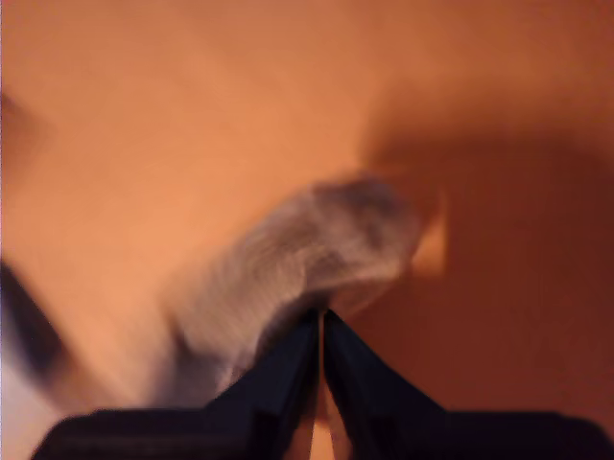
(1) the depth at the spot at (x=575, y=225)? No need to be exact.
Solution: 0.17m.
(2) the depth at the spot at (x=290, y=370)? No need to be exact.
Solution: 0.09m.
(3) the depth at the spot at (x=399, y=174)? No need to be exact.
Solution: 0.18m.
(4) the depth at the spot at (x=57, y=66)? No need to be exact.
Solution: 0.18m.
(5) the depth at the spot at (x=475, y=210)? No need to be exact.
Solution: 0.17m.
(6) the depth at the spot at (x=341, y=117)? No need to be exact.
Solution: 0.18m.
